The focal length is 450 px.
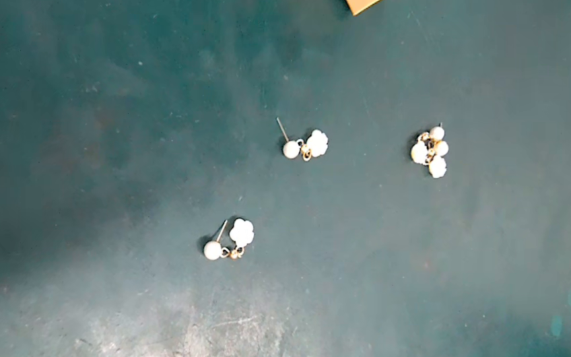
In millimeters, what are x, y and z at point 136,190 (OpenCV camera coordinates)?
(-63, 5, 187)

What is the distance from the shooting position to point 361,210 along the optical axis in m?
0.254

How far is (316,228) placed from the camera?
236 mm

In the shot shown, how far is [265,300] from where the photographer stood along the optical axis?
217 mm

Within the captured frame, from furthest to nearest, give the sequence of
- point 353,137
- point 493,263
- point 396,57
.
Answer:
point 493,263 → point 396,57 → point 353,137

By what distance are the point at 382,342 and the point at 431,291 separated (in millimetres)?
47

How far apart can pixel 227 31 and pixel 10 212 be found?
11.9 centimetres

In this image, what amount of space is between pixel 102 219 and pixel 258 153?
7.9 cm

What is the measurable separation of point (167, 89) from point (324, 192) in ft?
0.306

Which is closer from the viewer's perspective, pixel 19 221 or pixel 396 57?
pixel 19 221

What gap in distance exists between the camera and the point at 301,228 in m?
0.232

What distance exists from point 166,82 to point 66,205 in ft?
0.214

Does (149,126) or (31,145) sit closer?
(31,145)

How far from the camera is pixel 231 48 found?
21.7 centimetres

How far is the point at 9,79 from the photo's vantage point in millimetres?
165

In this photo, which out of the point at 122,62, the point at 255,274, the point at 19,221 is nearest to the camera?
the point at 19,221

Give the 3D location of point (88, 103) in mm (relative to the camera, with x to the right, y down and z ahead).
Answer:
(-79, -28, 180)

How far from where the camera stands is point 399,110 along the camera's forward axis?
0.273 metres

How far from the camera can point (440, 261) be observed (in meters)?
0.286

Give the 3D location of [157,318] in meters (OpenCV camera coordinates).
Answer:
(-0.056, 0.057, 0.187)

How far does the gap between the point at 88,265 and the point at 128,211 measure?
0.087 feet

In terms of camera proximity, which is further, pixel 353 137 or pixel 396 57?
pixel 396 57

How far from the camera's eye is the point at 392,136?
26.9 cm
